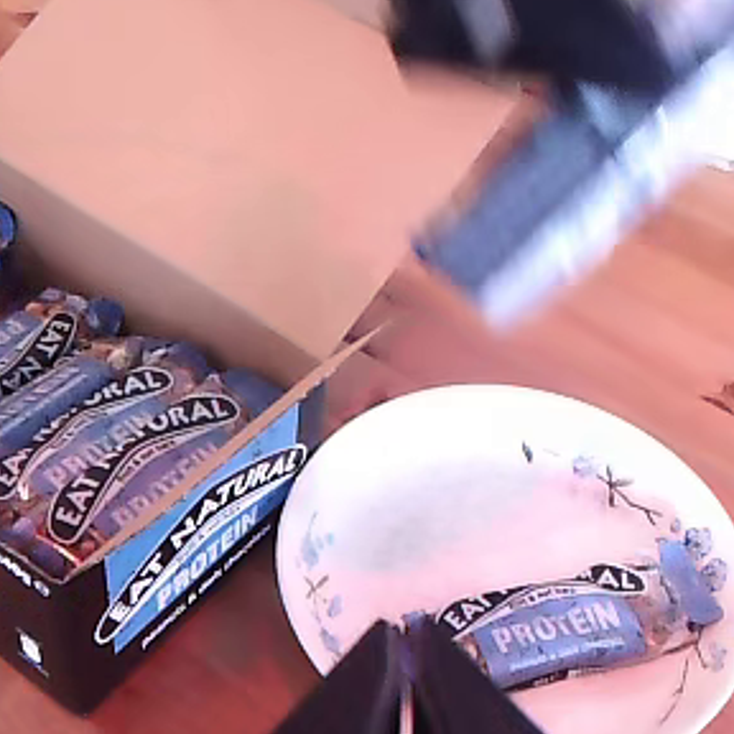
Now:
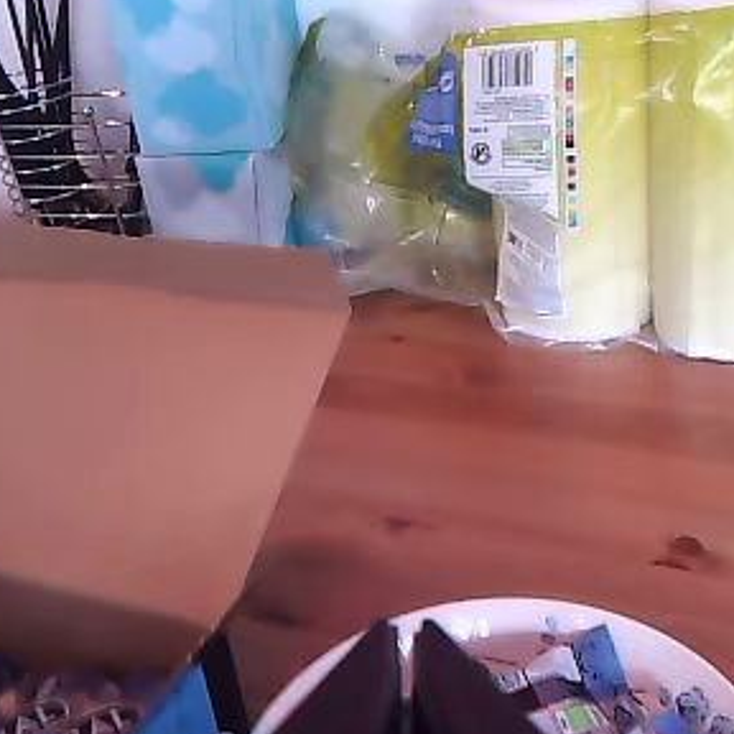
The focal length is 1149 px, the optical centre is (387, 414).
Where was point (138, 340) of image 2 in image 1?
[309, 54]
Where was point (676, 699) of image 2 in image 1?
[685, 532]
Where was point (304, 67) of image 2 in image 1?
out of view
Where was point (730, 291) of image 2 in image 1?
out of view
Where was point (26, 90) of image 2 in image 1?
out of view
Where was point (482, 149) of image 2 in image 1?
out of view
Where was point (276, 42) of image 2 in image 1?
out of view
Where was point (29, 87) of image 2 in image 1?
out of view
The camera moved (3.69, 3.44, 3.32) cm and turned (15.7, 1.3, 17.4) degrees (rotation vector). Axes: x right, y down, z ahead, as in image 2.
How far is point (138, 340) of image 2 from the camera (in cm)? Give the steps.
In image 1: (309, 54)
Lens distortion: small
Corrected for the turn = (309, 54) rotated by (-15.7, -1.3, -17.4) degrees = (233, 416)
Parallax in x = 233 - 138 = 95 px
Pixels from centre = 233 - 387 = -154 px
Depth = (focal length × move right - pixels from centre × move ahead) / parallax = (1149 × 3.69 - (-154) × 3.32) / 95 = (4239.81 - (-511.28)) / 95 = 4751.09 / 95 = 50.0 cm
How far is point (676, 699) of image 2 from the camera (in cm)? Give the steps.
In image 1: (685, 532)
Lens distortion: small
Corrected for the turn = (685, 532) rotated by (-15.7, -1.3, -17.4) degrees = (746, 762)
Parallax in x = 746 - 676 = 70 px
Pixels from centre = 746 - 387 = 359 px
Depth = (focal length × move right - pixels from centre × move ahead) / parallax = (1149 × 3.69 - 359 × 3.32) / 70 = (4239.81 - 1191.88) / 70 = 3047.93 / 70 = 43.5 cm
